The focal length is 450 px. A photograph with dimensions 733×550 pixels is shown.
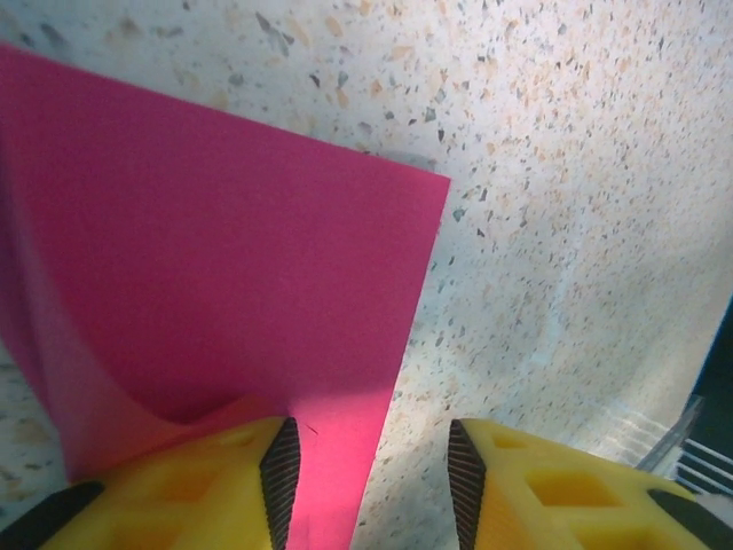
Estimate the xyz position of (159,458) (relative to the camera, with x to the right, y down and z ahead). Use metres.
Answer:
(-0.033, 0.029, 0.070)

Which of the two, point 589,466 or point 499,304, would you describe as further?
point 499,304

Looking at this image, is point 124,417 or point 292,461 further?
point 292,461

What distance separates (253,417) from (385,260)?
40 mm

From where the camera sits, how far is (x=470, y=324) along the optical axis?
0.129m

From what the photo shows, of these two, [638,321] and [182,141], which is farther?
[638,321]

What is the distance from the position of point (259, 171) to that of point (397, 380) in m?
0.067

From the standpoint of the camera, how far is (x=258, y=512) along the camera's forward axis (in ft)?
0.220

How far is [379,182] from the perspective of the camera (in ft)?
0.283

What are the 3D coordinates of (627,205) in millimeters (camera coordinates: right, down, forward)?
(106, -28, 180)

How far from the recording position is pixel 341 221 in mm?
83

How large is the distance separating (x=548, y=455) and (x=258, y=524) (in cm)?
4.7

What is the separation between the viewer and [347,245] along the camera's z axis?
0.280ft

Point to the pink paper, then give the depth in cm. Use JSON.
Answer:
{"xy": [207, 253], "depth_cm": 6.8}

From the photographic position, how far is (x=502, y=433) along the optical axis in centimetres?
8.0

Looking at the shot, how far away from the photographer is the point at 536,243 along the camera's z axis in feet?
0.455

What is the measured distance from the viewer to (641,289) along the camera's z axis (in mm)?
233

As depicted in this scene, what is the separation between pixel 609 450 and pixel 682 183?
190mm
